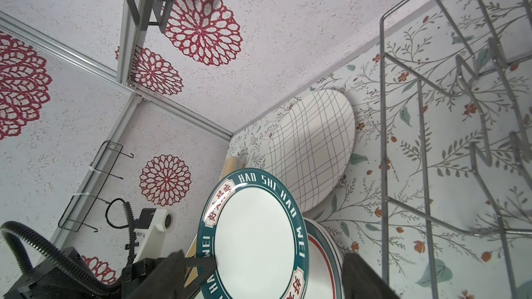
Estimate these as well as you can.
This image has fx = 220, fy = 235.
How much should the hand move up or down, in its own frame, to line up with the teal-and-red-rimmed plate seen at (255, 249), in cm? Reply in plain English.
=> The gripper's vertical error to the teal-and-red-rimmed plate seen at (255, 249), expressed in its own frame, is 14.3 centimeters down.
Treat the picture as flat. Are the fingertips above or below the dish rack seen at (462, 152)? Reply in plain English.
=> The fingertips appear below the dish rack seen at (462, 152) in the picture.
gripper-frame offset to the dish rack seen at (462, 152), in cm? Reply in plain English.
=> Measured from the fingertips in the end effector's frame, the dish rack seen at (462, 152) lies 22.3 centimeters right, 3.4 centimeters down and 15.7 centimeters forward.
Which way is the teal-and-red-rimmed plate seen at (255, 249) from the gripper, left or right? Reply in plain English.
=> It's left for the teal-and-red-rimmed plate seen at (255, 249).
